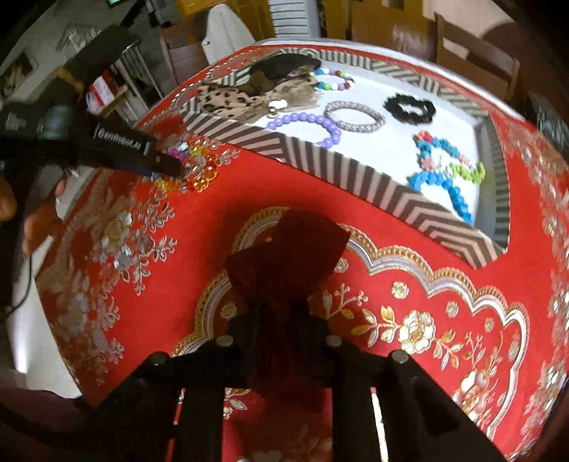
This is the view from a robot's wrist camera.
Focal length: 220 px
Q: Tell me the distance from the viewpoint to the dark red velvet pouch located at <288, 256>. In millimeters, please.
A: 120
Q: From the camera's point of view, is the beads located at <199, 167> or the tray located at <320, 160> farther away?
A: beads
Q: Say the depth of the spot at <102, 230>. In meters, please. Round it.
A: 0.19
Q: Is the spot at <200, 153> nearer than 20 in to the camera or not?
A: yes
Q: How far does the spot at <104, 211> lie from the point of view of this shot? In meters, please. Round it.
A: 0.20
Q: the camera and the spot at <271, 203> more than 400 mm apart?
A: no
